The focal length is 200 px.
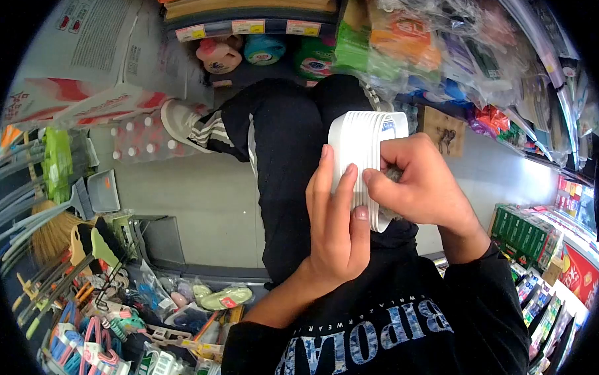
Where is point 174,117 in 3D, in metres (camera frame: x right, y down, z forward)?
(-0.375, -0.213, 0.502)

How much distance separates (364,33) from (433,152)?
0.31 metres

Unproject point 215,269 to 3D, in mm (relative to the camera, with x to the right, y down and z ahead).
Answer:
(-458, 440, 966)

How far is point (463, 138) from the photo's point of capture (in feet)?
2.62

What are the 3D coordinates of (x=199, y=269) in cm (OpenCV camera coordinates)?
(-55.1, 44.4, 95.5)

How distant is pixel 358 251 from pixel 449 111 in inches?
37.83

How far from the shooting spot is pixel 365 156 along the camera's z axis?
8.20 inches

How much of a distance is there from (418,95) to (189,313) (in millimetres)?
1497

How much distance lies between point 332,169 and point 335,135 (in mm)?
38

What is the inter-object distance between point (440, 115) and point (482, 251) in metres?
0.78

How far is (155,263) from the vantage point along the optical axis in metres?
0.91

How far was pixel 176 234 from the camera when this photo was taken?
3.048 feet

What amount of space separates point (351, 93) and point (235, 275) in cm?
95.2

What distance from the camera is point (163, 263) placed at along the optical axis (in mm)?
932

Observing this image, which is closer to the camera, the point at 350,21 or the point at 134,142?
the point at 350,21

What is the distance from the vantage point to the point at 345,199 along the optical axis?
0.20 metres

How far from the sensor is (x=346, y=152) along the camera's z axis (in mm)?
206

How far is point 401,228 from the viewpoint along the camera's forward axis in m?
0.35

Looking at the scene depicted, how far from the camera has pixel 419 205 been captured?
16.5 cm
